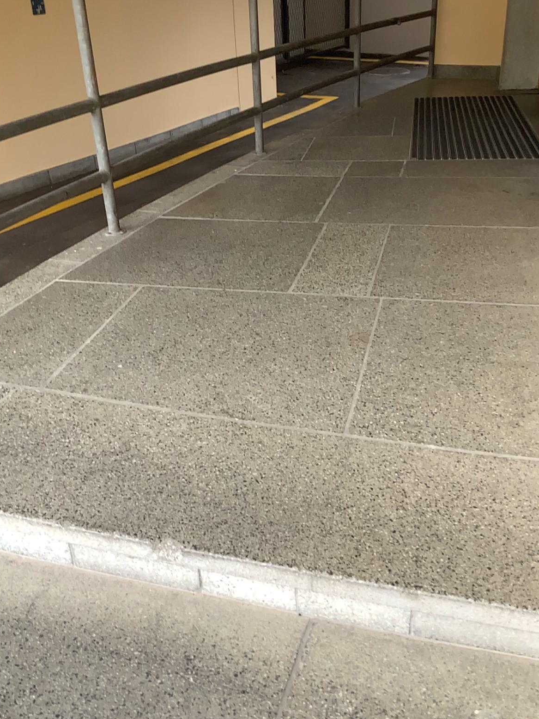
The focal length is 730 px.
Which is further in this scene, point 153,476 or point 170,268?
point 170,268

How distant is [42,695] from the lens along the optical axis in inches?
47.1

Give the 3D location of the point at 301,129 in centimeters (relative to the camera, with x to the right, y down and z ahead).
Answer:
(19, -133, 425)

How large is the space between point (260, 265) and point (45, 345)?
30.7 inches

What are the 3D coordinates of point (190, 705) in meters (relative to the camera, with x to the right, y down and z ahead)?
(-0.12, 0.55, 1.16)

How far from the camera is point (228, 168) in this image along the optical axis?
351 cm

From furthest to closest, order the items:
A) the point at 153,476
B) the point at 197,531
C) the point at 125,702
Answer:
the point at 153,476
the point at 197,531
the point at 125,702

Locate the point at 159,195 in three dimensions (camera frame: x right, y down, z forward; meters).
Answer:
(-0.47, -0.70, 3.15)

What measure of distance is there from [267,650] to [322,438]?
17.9 inches

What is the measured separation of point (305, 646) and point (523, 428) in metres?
0.65

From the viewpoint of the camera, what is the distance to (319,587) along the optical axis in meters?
1.25

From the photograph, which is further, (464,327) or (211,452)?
(464,327)

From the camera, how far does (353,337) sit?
6.37 ft

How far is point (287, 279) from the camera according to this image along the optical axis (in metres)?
2.33

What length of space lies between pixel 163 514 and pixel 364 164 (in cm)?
258

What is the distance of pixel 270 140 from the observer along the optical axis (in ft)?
13.0

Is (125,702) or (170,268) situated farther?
(170,268)

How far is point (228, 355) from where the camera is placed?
1894mm

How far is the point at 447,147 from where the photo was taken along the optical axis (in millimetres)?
3779

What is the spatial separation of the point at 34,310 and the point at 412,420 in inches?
48.0

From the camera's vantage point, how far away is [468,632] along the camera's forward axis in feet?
3.99

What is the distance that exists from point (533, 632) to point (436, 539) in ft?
0.68

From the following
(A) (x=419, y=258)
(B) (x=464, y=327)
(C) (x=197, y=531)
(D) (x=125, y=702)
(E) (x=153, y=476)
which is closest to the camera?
(D) (x=125, y=702)
